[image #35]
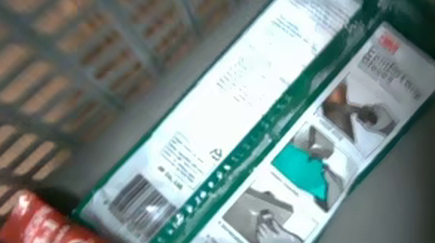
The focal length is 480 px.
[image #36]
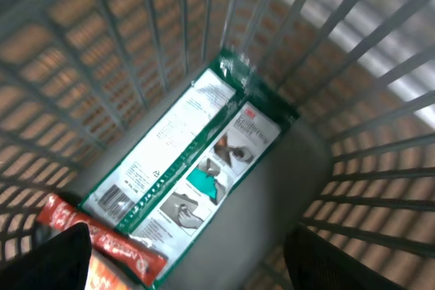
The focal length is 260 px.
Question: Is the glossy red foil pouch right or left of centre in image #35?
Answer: left

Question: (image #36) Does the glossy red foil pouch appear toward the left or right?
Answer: left

